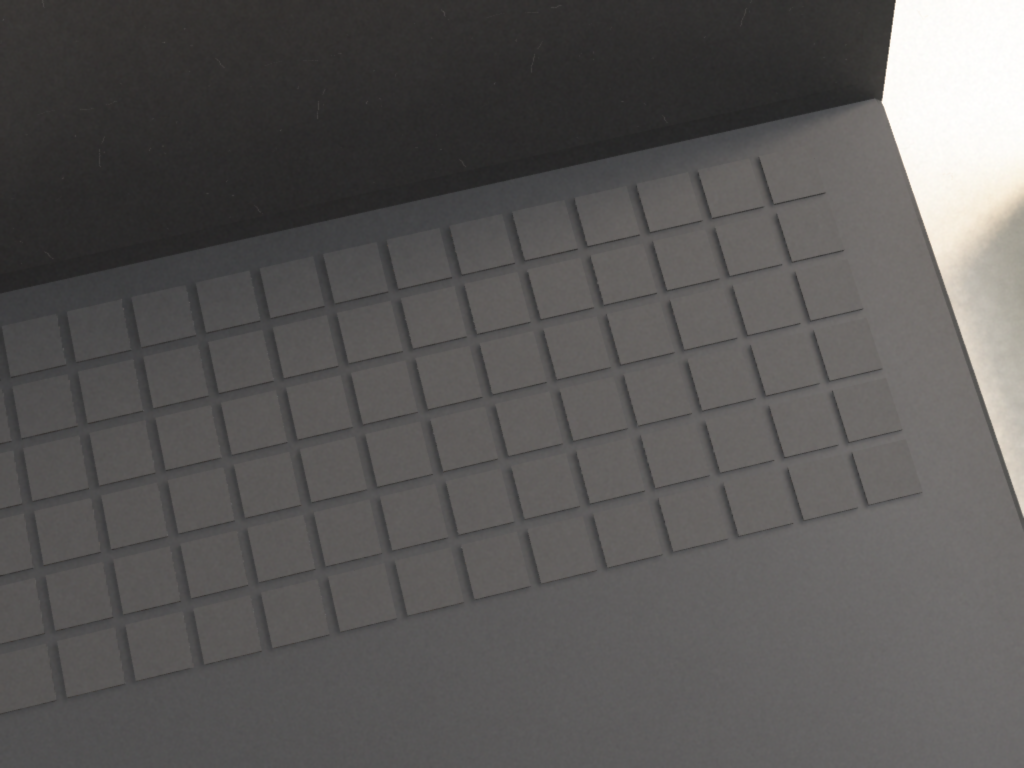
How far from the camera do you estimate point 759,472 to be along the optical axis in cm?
56.9

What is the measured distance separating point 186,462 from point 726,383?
155 mm

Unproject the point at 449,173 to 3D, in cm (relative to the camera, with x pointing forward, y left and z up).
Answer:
(58.8, 1.8, 6.2)

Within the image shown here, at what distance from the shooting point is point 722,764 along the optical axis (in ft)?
1.778

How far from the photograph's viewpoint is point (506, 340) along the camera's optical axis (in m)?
0.580

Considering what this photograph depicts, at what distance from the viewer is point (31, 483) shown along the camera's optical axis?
0.565m

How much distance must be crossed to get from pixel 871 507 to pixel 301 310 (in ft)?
0.566

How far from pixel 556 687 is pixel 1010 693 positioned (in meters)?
0.124

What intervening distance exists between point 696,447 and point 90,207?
184 millimetres

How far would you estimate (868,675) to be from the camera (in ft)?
1.804

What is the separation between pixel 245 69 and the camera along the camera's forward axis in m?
0.535

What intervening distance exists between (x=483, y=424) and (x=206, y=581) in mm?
89

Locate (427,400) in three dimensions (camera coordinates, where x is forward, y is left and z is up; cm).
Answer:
(57.4, 2.4, -0.5)

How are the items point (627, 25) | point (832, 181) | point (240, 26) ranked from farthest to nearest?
1. point (832, 181)
2. point (627, 25)
3. point (240, 26)

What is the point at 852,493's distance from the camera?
22.27 inches

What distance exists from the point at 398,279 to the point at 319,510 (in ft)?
0.238

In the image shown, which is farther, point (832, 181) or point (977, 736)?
point (832, 181)

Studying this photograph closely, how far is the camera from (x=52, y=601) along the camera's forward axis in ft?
1.819

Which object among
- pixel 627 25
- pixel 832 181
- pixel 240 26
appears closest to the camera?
pixel 240 26

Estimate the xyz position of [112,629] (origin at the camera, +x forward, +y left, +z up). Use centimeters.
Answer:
(55.2, 11.0, -6.8)

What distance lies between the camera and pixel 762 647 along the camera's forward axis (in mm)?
552

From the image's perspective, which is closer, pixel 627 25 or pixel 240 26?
pixel 240 26

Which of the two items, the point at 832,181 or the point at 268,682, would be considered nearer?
the point at 268,682
